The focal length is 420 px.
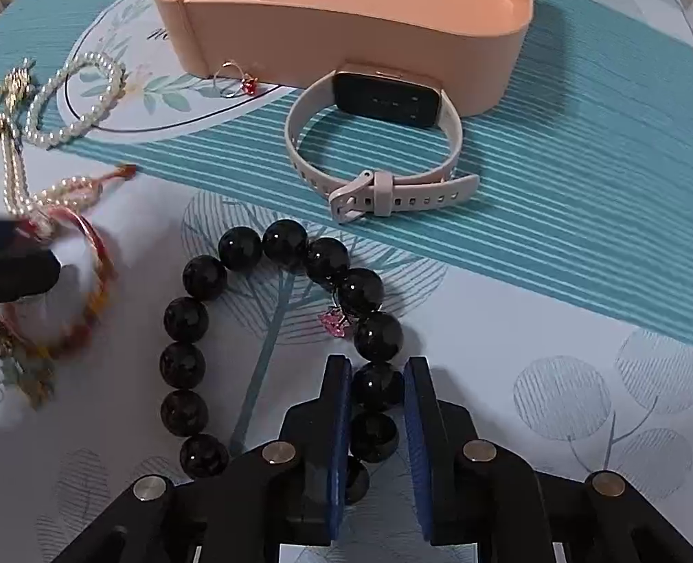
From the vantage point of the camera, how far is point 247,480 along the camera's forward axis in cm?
6.9

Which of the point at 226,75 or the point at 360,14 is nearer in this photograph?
the point at 360,14

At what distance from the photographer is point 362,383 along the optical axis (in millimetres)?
115

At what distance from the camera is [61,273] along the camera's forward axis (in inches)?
5.74

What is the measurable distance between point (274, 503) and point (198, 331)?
7.3 centimetres

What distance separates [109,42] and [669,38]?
0.373 metres

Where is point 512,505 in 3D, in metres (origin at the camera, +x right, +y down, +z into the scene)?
(0.027, 0.038, 0.060)

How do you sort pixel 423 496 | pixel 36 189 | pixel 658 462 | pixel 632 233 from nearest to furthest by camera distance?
pixel 423 496
pixel 658 462
pixel 632 233
pixel 36 189

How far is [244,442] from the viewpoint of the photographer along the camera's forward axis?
12.1 centimetres

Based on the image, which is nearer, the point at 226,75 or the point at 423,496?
the point at 423,496

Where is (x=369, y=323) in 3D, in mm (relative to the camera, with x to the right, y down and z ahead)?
(7, 12, 122)

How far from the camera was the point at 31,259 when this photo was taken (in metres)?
0.127

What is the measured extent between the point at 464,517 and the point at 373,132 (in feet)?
0.458

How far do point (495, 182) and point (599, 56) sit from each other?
0.403ft

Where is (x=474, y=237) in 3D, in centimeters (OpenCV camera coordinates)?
(4.4, -1.5, 14.1)

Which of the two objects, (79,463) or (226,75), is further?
(226,75)

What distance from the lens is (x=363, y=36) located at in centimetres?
13.5

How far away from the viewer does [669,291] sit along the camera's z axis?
129mm

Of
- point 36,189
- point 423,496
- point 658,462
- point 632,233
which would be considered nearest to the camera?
point 423,496

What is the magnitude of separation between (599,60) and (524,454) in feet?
0.668

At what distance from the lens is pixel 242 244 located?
0.436ft

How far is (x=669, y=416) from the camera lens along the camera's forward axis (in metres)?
0.113

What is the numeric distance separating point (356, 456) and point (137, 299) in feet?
0.306
